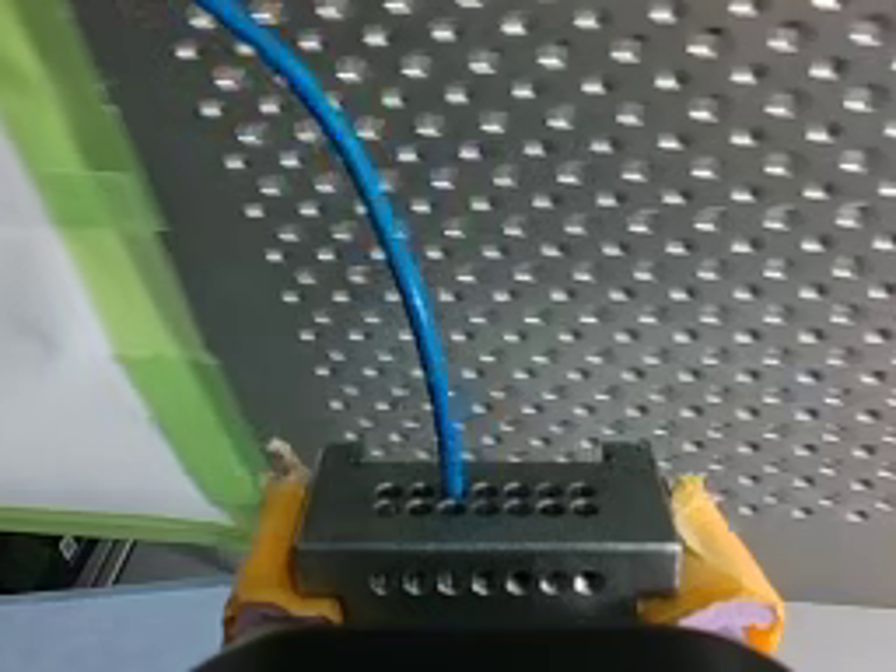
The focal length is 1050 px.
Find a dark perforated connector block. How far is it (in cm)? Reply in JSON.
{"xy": [537, 554], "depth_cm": 11.1}
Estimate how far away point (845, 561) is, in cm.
43.7
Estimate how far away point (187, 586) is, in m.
0.541
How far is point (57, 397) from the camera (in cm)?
46.9
